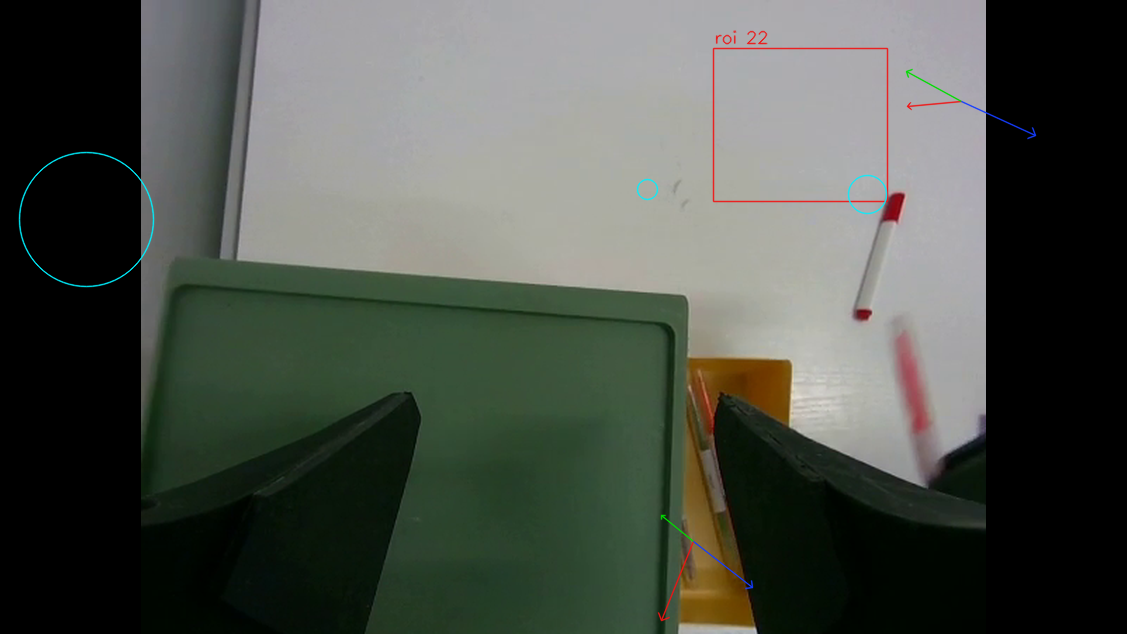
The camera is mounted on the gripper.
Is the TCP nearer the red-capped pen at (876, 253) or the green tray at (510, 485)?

the green tray

